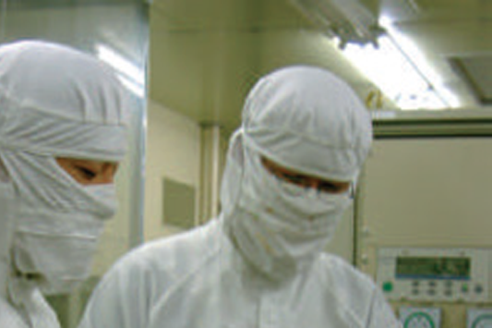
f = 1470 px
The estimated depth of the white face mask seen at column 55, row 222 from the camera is two hundred one centimetres.
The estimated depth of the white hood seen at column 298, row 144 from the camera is two hundred thirty-eight centimetres.
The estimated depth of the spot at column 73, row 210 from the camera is two hundred one centimetres.
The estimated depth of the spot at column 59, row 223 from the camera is two hundred one centimetres.
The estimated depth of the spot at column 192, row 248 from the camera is two hundred fifty-five centimetres.
